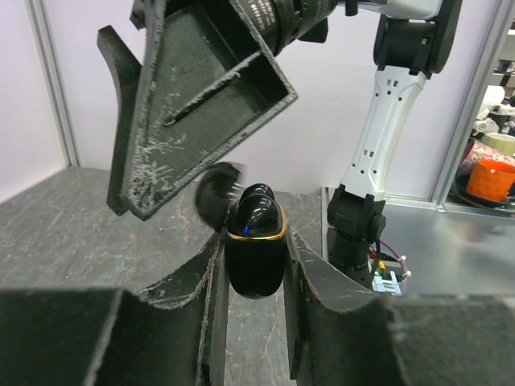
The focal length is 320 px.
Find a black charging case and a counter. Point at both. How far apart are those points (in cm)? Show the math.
Black charging case: pixel (256, 260), depth ~ 11.5 cm
Counter: pixel (65, 233), depth ~ 60.8 cm
Gap across the image ~ 38.4 cm
Depth gap = 60.8 - 11.5 = 49.3 cm
Distance = sqrt(gap across the image**2 + depth gap**2) = sqrt(38.4**2 + 49.3**2) = 62.5 cm
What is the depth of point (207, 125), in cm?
12.8
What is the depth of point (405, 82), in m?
0.43
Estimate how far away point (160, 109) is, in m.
0.12
